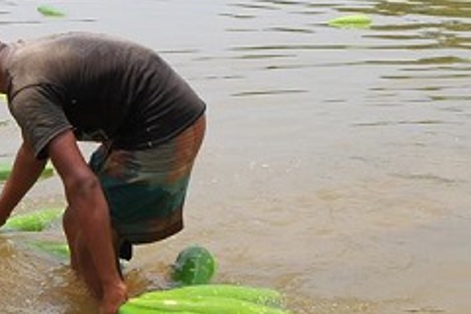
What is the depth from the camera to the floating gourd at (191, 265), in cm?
434.4
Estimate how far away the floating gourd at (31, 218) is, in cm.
498.8
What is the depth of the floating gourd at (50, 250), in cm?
473.8
